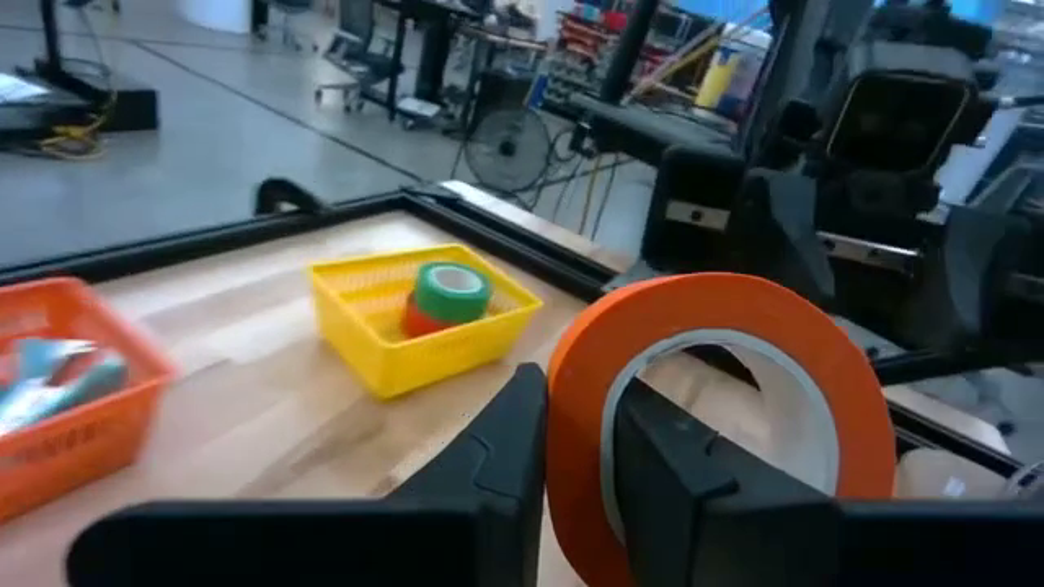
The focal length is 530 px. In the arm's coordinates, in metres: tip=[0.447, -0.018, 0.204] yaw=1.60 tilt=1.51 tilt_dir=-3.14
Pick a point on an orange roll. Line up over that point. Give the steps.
Orange roll: at (575, 473)
Going straight down, the gripper lands at: (575, 390)
Error right in the image ≈ -0.001 m
Error up in the image ≈ -0.022 m
Image right, in the arm's axes = (cos(yaw), sin(yaw)) = (cos(1.60), sin(1.60)) = (-0.029, 1.000)
Image up, in the arm's axes = (-sin(yaw), cos(yaw)) = (-1.000, -0.029)
Move = error right × image right + error up × image up = -0.001 × (-0.029, 1.000) + (-0.022) × (-1.000, -0.029) = (0.022, 0.000) m
Goal = tip + move = (0.447, -0.018) + (0.022, 0.000) = (0.469, -0.018) m
Length of the move = √(0.022² + 0.000²) = 0.022 m
Lined up before moving (within 0.02 m)? 0.022 ≥ 0.02, so no
